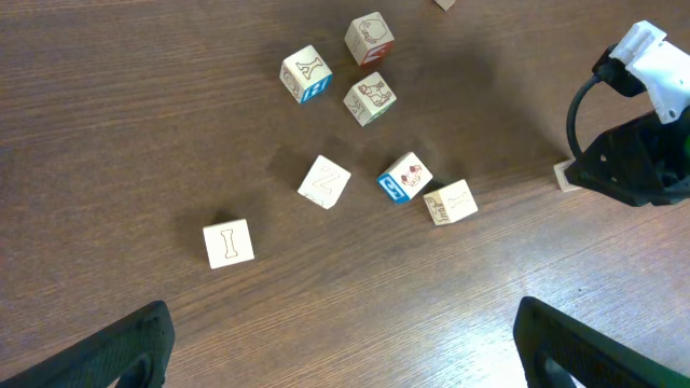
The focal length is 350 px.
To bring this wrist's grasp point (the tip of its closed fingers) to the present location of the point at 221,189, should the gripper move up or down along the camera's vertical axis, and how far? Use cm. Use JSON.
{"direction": "up", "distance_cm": 3.8}

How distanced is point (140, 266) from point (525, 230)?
0.348 meters

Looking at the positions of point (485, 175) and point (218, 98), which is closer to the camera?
point (218, 98)

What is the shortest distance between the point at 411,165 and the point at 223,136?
159mm

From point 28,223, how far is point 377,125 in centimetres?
28.2

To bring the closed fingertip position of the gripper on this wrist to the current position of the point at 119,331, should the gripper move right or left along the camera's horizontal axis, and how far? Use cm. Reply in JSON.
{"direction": "left", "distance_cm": 4.8}

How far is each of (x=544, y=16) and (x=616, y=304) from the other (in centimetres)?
33.5

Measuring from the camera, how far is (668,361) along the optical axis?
0.369 metres

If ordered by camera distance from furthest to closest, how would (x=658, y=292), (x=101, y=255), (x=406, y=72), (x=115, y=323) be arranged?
1. (x=658, y=292)
2. (x=406, y=72)
3. (x=101, y=255)
4. (x=115, y=323)

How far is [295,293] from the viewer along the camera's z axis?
11.20 inches

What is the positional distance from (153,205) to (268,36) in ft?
0.587

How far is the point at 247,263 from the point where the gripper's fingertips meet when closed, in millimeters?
201

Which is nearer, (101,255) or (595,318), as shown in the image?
(101,255)

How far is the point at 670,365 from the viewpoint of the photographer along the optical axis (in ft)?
1.209

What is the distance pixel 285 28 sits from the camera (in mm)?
323

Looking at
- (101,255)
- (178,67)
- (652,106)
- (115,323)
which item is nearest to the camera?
(115,323)

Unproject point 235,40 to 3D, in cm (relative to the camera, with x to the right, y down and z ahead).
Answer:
(-9.8, -13.7, 30.9)

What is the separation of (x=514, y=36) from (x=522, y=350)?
0.402 metres

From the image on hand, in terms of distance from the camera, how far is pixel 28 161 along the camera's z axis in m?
0.253

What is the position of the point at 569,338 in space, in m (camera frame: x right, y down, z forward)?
(0.047, 0.030, 0.073)

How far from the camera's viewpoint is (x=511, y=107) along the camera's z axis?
375 mm

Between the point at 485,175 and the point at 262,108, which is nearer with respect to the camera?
the point at 262,108

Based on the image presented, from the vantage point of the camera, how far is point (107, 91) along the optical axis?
0.275m

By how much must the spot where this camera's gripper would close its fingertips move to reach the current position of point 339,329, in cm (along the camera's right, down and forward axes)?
(-0.4, 7.7, 19.3)

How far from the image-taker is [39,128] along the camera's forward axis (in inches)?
10.17

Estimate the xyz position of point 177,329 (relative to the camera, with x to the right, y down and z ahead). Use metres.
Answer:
(-0.125, 0.100, 0.258)

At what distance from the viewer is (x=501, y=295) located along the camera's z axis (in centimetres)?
33.2
